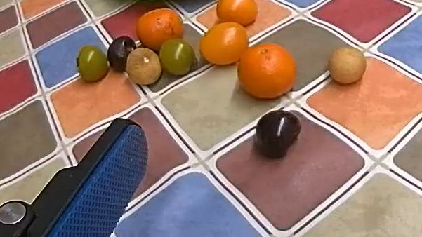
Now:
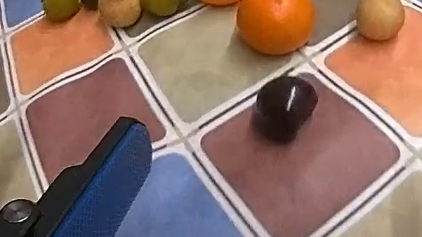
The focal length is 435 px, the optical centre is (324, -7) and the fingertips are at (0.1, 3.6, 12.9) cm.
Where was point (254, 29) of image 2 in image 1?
[250, 80]
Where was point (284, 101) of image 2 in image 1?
[275, 129]
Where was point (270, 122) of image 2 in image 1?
[266, 145]
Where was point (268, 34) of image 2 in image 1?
[261, 83]
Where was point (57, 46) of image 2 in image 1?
[92, 101]
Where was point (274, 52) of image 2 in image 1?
[267, 96]
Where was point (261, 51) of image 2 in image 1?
[257, 96]
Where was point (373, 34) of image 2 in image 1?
[342, 79]
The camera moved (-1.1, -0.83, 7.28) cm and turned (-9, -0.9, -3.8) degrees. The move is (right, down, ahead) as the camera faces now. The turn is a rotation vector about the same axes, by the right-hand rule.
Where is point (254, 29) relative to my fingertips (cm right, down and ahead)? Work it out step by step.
Match in image 1: (250, 80)
Lens distortion: too large to triangulate
Depth ≈ 21.4 cm
Right of the camera = (x − centre x) × depth / focal length = (254 − 324) × 21.4 / 435 = -3.4 cm
Down from the camera = (y − centre y) × depth / focal length = (29 − (-7)) × 21.4 / 435 = 1.8 cm
Offset = (right, down, depth) − fingertips = (-3.4, 1.8, 21.4) − (0.1, 3.6, 12.9) = (-3.5, -1.8, 8.5) cm
If I closed now, would that point be between the fingertips? no
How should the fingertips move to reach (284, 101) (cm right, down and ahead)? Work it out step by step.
Match in image 1: (275, 129)
Lens distortion: small
With the camera's turn undone = (275, 129) rotated by (9, 0.9, 3.8) degrees = (277, 54)
Shift in y = 54 − 101 = -47 px
Pixels from centre = 54 − (-7) = 61 px
Depth = (focal length × move down − pixels from centre × move ahead) / shift = (435 × (-0.83) − 61 × 7.28) / (-47) = (-361.05 − 444.08) / (-47) = -805.13 / (-47) = 17.1 cm
Right of the camera ≈ -1.6 cm
Down from the camera ≈ 4.4 cm
Offset = (right, down, depth) − fingertips = (-1.6, 4.4, 17.1) − (0.1, 3.6, 12.9) = (-1.7, 0.8, 4.2) cm
If I closed now, would that point be between the fingertips? no
